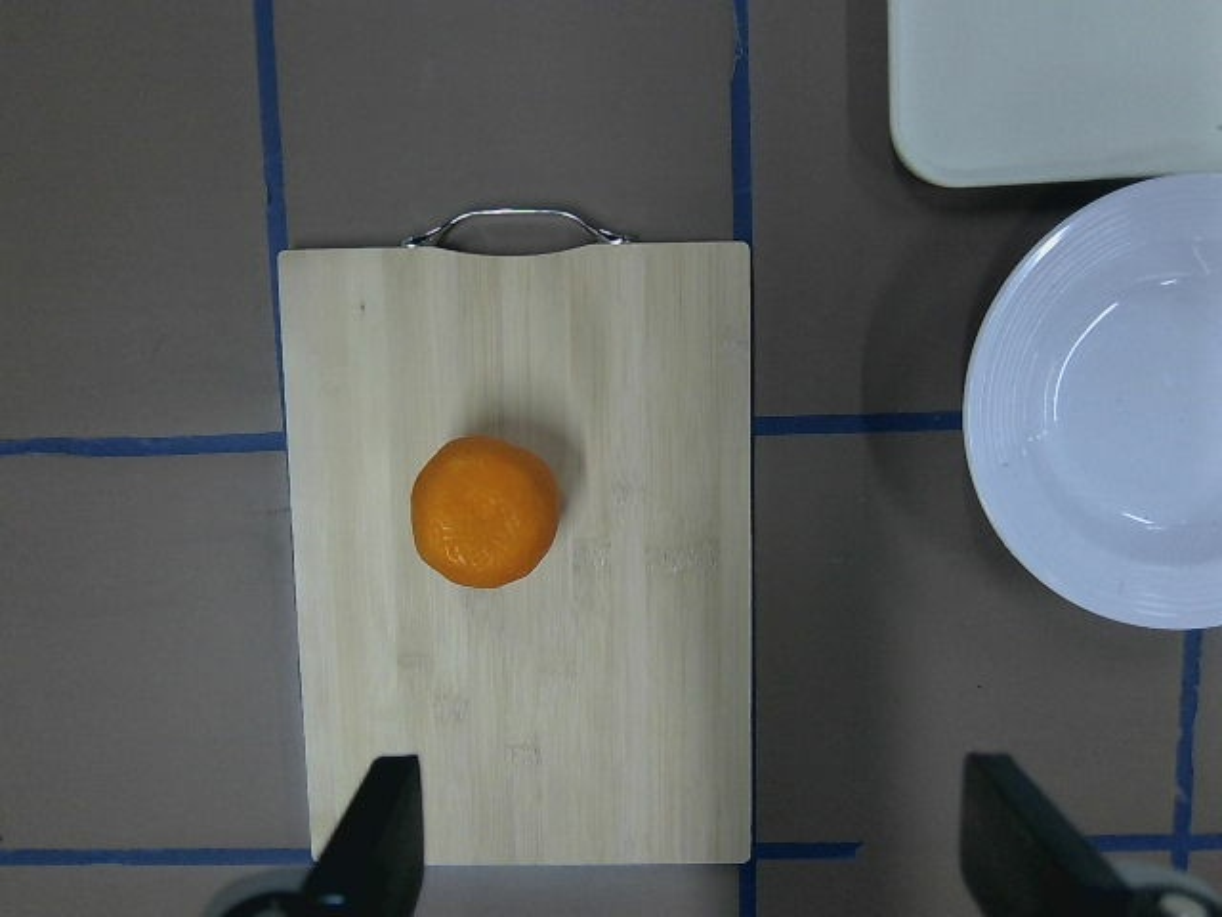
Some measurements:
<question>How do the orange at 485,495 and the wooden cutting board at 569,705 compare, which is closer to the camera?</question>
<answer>the orange</answer>
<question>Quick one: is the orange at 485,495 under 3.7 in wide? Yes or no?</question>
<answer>yes</answer>
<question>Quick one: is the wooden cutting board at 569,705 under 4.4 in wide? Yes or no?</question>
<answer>no</answer>
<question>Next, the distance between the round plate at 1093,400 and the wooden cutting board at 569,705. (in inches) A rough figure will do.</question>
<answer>12 in</answer>
